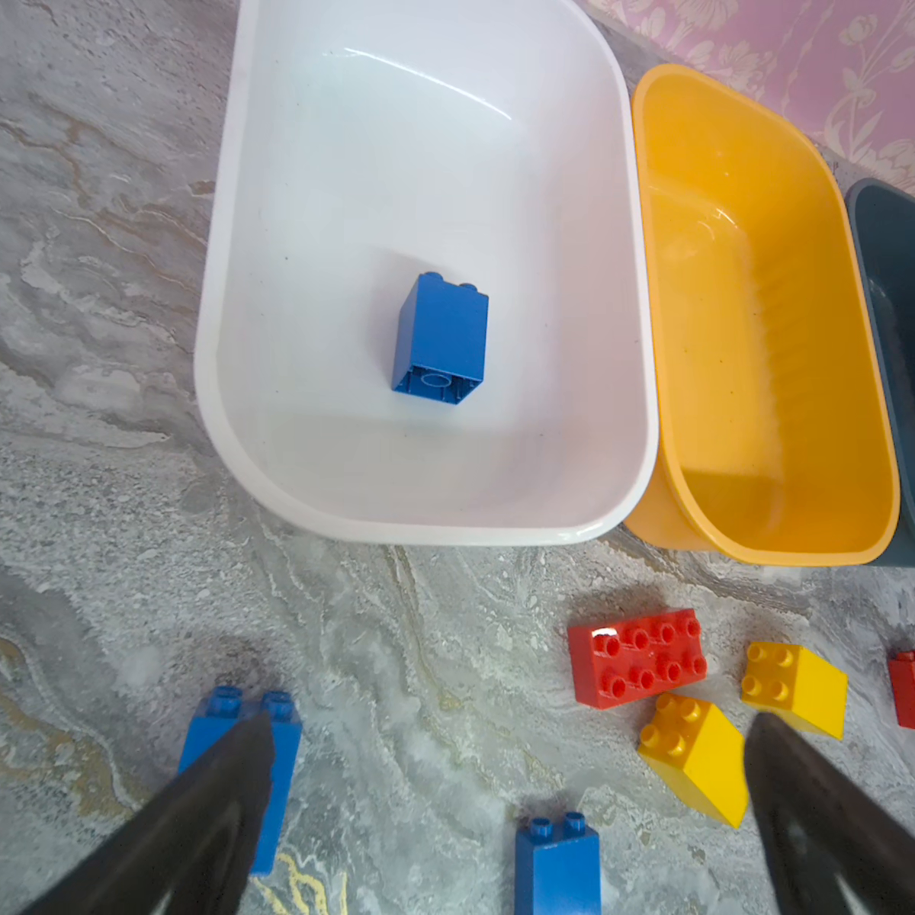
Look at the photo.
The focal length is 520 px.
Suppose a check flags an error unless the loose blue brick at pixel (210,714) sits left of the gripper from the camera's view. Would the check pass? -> yes
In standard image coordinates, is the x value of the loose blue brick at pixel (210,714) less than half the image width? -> yes
